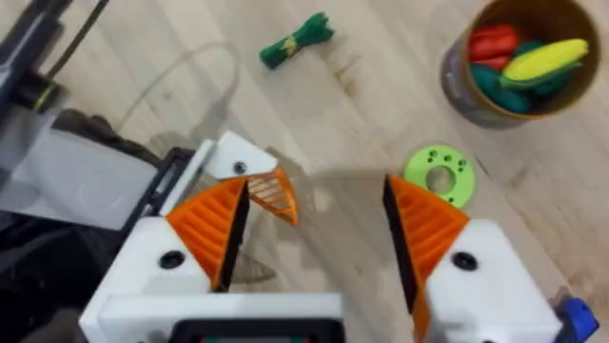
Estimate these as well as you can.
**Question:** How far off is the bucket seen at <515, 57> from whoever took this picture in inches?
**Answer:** About 15.3 inches

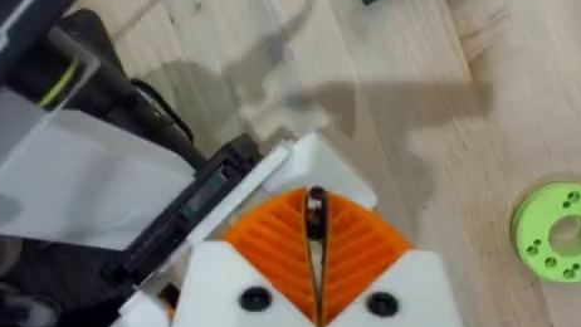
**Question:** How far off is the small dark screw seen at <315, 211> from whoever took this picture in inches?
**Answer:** About 7.4 inches

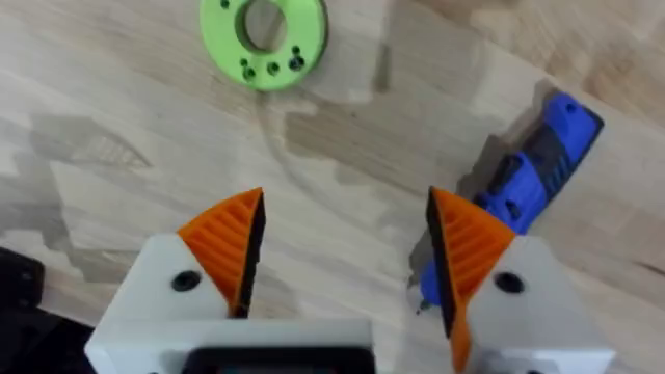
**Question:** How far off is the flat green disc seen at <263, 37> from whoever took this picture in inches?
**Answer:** About 11.3 inches

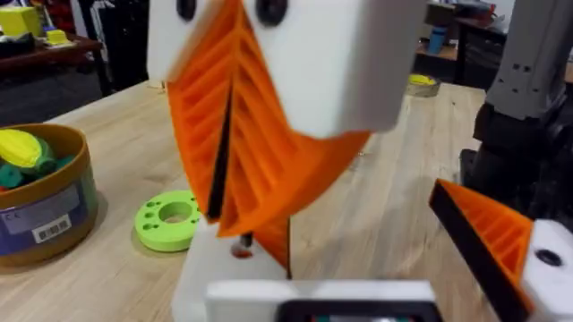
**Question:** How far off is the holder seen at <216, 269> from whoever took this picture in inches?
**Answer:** About 4.6 inches

